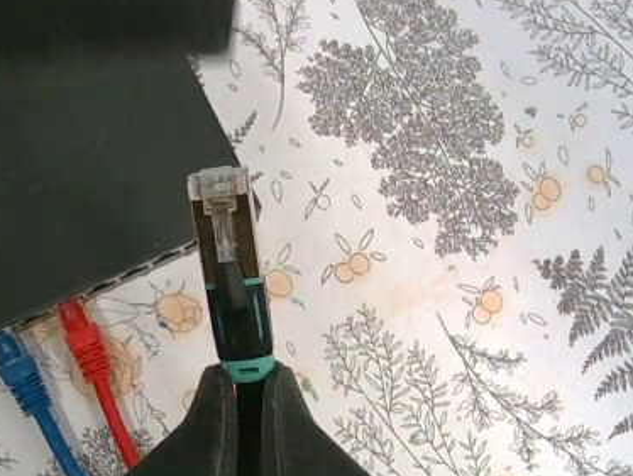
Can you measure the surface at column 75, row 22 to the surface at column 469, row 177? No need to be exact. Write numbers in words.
Two hundred thirty-three millimetres

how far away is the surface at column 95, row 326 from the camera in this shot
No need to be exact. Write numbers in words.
Two hundred fifty-nine millimetres

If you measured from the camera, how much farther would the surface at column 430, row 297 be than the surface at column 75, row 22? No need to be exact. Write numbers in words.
One hundred ninety-three millimetres

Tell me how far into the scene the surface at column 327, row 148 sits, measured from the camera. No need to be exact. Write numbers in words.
Three hundred three millimetres

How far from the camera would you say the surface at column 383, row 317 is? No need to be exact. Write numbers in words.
Two hundred ninety millimetres

